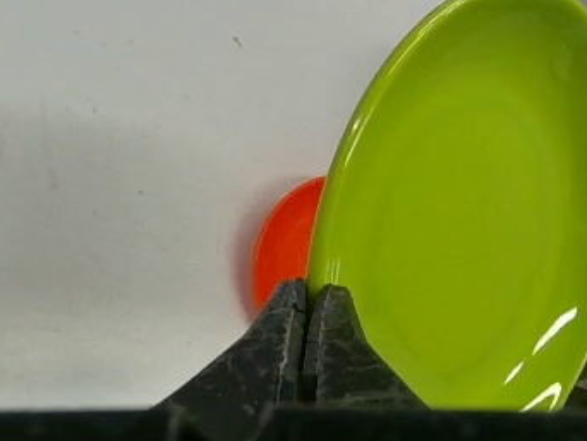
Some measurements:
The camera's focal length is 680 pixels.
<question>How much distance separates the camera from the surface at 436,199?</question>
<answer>19.2 centimeters</answer>
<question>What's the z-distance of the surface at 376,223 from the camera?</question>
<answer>17.6 centimeters</answer>
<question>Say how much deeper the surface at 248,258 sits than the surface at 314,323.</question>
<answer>35.2 centimeters</answer>
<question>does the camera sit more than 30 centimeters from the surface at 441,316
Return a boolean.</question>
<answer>False</answer>
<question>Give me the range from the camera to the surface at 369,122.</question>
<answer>15.2 centimeters</answer>
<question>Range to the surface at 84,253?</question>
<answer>41.4 centimeters</answer>
